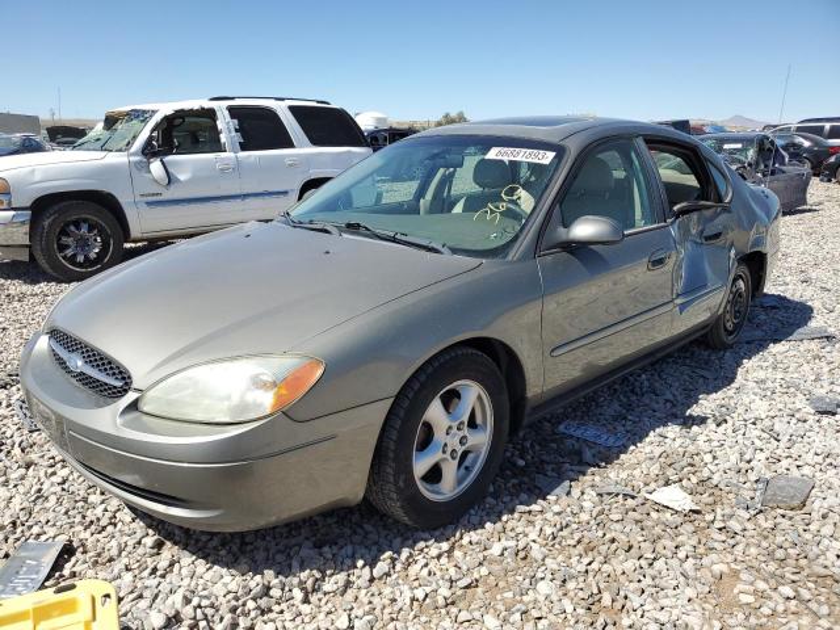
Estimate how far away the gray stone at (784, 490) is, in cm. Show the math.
Opposite edges: (762, 490), (809, 495)
Actual span ≈ 22.2 cm
Span in pixels = √((809 − 762)² + (495 − 490)²) = 47 px
Focal length ≈ 660 px
Depth = focal length × actual span / span in pixels = 660 × 22.2 / 47 = 311.7 cm
